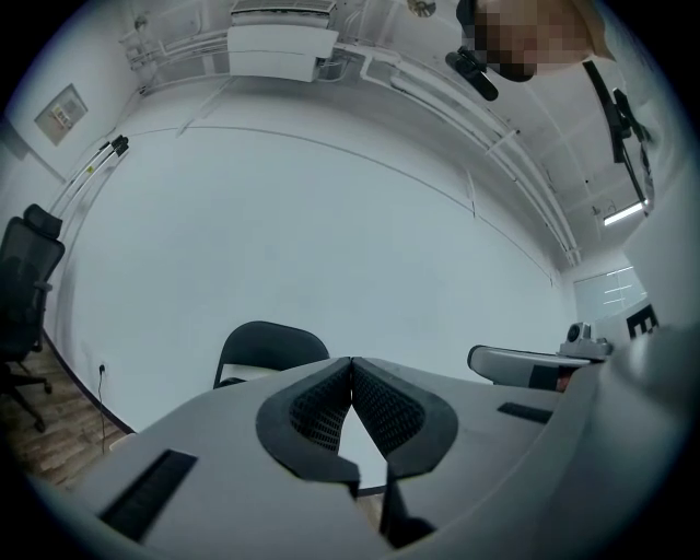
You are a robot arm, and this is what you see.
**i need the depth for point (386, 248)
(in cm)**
Estimated at 88.6 cm.

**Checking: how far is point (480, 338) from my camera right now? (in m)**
That's 0.944 m.

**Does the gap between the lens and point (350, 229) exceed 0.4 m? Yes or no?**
Yes

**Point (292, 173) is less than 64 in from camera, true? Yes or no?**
Yes

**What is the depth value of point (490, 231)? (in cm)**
It's about 126.7 cm away.

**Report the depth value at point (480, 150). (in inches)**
54.5 in from the camera.

